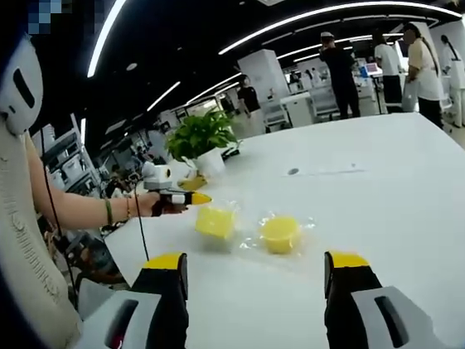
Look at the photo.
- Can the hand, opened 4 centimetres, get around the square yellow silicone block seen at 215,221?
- No
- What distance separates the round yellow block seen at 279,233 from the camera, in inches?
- Roughly 13.0 inches
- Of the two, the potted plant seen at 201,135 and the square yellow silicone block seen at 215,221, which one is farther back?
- The potted plant
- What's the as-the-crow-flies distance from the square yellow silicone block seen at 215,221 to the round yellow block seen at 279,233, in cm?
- Roughly 16.4 centimetres
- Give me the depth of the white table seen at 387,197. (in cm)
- Roughly 32.4 centimetres
